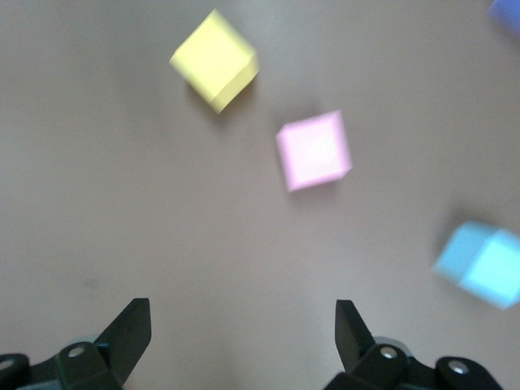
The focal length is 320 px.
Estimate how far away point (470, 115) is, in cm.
37.5
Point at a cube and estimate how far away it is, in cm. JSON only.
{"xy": [479, 259], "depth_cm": 32.9}
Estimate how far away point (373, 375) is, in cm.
9.1
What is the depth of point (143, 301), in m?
0.14
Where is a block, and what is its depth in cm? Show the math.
Position in the image: (215, 60)
Edge pixels: (191, 34), (243, 88)
Size in pixels = √((243 − 191)² + (88 − 34)²) = 75 px
True size ≈ 7.8 cm
Distance = focal length × true size ÷ size in pixels = 320 × 7.8 ÷ 75 = 33.3 cm
